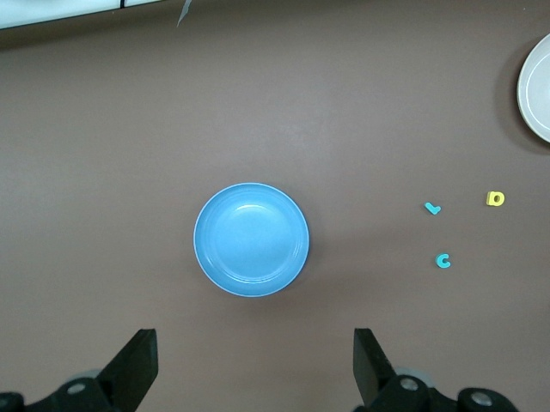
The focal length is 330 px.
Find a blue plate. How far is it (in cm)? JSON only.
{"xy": [251, 227], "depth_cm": 58.4}
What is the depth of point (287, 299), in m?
0.596
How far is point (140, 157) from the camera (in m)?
0.589
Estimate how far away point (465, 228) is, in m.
0.573
